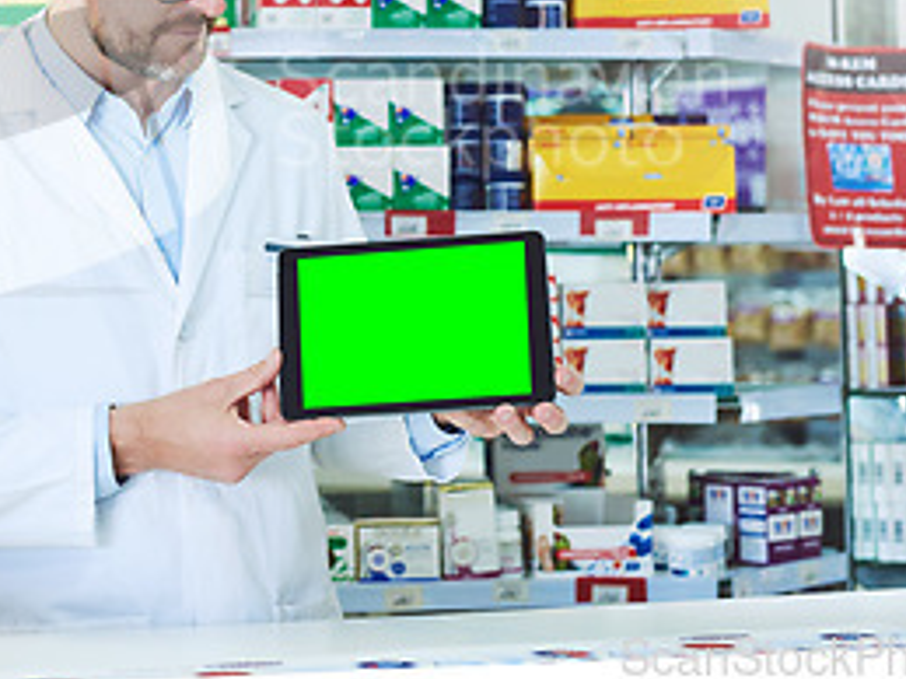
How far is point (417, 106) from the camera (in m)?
4.270
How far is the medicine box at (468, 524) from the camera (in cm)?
421.9
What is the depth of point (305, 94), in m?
4.242
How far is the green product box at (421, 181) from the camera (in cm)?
423.8
